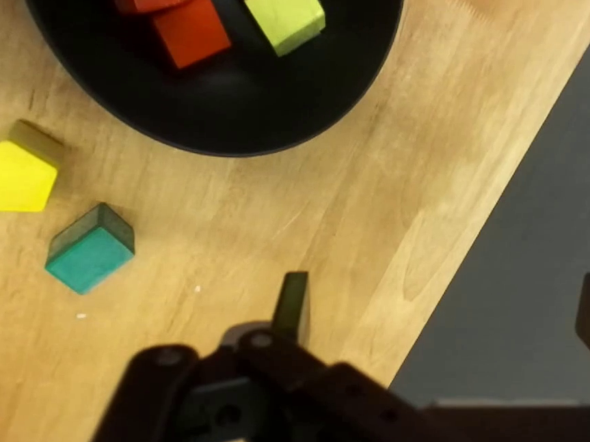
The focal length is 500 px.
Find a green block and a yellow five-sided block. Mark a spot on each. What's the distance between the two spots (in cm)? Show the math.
Green block: pixel (91, 248), depth ≈ 28.4 cm
Yellow five-sided block: pixel (9, 173), depth ≈ 24.8 cm
Difference across the image ≈ 4.3 cm
Depth difference = 28.4 − 24.8 = 3.6 cm
Total distance = √(difference across the image² + depth difference²) = √(4.3² + 3.6²) = 5.6 cm
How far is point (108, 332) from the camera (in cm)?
35.3
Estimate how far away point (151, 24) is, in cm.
26.6
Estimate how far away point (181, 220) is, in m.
0.334
